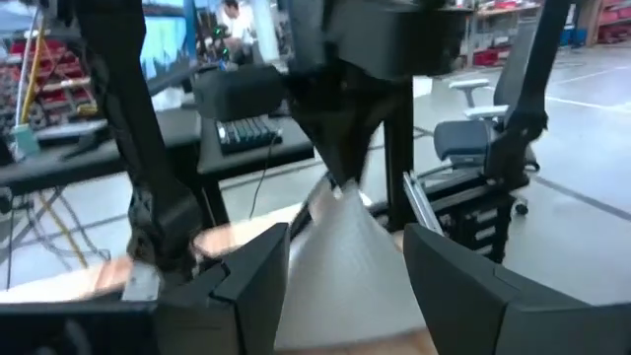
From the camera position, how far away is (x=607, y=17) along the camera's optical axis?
14.967 feet

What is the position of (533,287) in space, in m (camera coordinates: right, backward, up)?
(0.043, -0.063, -0.021)

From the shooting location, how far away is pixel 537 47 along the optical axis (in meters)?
0.504

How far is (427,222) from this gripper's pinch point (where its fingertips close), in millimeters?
417

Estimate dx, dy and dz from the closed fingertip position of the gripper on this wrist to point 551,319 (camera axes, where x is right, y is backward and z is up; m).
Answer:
(0.025, 0.062, -0.002)

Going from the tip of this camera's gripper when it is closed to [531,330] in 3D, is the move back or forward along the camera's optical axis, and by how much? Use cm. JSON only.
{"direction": "back", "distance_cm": 5.9}

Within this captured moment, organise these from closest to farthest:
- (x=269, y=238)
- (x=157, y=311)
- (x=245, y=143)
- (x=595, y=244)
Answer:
(x=157, y=311), (x=269, y=238), (x=245, y=143), (x=595, y=244)

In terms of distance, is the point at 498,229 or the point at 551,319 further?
the point at 498,229

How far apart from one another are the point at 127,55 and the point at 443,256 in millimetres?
362

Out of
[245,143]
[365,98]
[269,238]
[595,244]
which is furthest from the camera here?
[595,244]

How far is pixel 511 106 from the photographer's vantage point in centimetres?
56.4

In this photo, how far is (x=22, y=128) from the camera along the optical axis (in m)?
0.704

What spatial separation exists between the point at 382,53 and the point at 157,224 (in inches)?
13.01

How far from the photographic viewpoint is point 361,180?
0.252 metres

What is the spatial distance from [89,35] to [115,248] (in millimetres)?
2036

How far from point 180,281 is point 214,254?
0.101 meters

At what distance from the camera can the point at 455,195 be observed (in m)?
0.580

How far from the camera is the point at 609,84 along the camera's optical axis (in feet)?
11.825

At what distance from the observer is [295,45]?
205mm

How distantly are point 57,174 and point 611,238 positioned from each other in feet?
7.222

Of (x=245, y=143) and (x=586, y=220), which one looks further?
(x=586, y=220)

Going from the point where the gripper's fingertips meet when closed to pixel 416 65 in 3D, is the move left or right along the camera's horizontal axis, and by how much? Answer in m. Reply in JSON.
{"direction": "right", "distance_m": 0.041}

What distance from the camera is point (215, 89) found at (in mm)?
165

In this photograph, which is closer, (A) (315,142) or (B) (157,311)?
(B) (157,311)

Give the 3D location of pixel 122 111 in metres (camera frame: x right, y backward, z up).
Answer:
(-0.203, -0.329, 0.071)

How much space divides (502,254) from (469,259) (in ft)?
2.205

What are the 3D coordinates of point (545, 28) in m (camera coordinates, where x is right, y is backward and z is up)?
(0.353, -0.489, 0.236)
